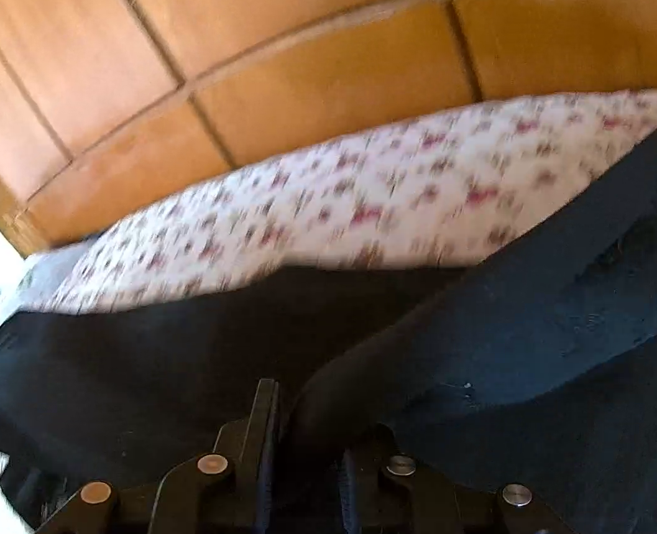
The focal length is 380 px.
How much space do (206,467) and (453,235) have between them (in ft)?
0.756

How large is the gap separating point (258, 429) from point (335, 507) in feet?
0.241

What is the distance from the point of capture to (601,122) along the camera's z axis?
275 mm

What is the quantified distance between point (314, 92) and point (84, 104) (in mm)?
440

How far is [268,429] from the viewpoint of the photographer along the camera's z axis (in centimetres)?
8.7

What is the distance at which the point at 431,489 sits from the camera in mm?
65

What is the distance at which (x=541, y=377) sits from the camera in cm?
12.2

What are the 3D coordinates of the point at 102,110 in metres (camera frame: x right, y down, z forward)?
(-0.399, -0.289, 0.559)

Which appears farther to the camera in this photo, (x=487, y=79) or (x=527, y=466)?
(x=487, y=79)

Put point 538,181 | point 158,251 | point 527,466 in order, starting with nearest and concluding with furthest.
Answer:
point 527,466 < point 538,181 < point 158,251

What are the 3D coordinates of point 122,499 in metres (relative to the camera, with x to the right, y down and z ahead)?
(-0.043, 0.049, 0.061)

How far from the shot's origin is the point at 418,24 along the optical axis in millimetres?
368

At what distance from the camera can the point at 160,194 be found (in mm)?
682

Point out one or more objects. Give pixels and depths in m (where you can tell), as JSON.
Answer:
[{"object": "flowered bed", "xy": [367, 211], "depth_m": 0.325}, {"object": "black pants", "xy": [523, 329]}]

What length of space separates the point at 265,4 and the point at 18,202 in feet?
3.147

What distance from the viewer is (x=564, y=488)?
0.108 meters

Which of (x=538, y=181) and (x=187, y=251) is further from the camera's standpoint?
(x=187, y=251)

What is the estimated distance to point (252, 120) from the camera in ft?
1.718
